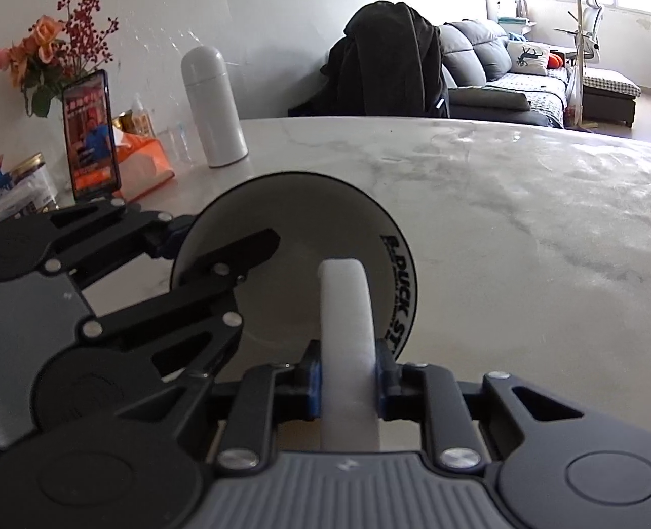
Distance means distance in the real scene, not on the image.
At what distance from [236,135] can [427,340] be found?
44.5 centimetres

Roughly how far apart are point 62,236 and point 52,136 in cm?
74.6

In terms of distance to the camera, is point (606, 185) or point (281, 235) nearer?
point (281, 235)

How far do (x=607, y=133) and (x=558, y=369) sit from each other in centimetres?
294.3

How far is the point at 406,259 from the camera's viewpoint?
176 mm

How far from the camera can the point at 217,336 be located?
0.136 meters

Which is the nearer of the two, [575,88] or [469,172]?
[469,172]

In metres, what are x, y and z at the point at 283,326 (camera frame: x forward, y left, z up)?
(0.190, 0.021, -0.031)

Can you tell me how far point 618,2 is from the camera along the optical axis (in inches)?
99.19

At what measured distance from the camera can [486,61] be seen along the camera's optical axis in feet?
7.269

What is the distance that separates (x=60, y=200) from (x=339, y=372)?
2.678ft

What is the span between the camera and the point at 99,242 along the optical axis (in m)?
0.148

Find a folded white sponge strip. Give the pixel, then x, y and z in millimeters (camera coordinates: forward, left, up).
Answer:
(344,319), at (114, -6, -17)

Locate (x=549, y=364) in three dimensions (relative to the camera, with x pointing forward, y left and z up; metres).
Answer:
(0.181, -0.126, -0.058)

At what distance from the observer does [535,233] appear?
27.5 cm

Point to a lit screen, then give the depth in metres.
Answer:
[89, 133], 0.404 metres

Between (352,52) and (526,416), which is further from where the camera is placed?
(352,52)

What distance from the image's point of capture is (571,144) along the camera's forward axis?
1.302ft

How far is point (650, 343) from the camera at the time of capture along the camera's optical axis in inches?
6.45
